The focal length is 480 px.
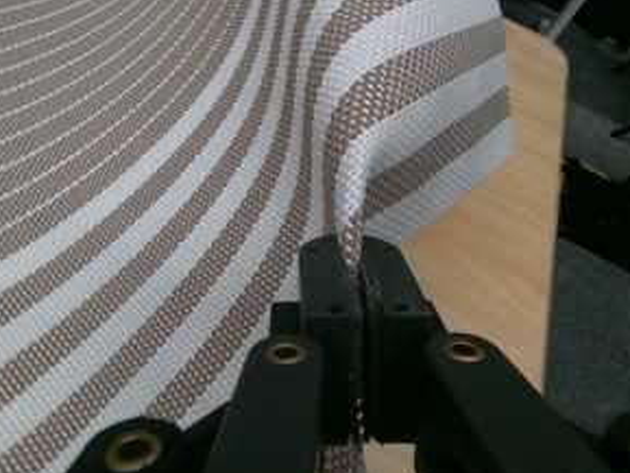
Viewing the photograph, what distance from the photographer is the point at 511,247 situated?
24.5 centimetres

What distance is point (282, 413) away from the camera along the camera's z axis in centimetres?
6.0

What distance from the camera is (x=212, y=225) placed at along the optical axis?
203mm

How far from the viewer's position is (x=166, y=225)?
199 millimetres

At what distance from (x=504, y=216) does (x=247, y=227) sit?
0.459ft

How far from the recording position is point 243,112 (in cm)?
24.3

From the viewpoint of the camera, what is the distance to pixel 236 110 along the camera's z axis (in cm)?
24.3

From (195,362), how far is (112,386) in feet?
0.093

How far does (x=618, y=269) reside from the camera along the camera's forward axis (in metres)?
1.251

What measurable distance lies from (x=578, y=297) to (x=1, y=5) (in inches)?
49.04

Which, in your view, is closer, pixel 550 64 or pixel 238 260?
pixel 238 260

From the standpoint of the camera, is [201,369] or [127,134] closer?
[201,369]

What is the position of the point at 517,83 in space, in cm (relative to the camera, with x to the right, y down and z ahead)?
(14.1, -10.6, 33.4)

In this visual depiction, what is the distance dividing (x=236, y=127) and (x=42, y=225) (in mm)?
99

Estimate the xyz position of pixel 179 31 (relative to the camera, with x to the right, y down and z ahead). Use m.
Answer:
(-0.078, -0.119, 0.273)

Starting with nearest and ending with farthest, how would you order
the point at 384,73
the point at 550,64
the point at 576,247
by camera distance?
the point at 384,73
the point at 550,64
the point at 576,247

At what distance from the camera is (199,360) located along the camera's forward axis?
0.557 feet

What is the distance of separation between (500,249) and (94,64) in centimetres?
23.2

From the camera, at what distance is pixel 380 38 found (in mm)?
138

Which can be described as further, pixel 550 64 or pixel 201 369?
pixel 550 64

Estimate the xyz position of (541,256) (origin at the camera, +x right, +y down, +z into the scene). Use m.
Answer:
(0.118, 0.010, 0.248)

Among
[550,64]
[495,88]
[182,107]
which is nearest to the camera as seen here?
[495,88]
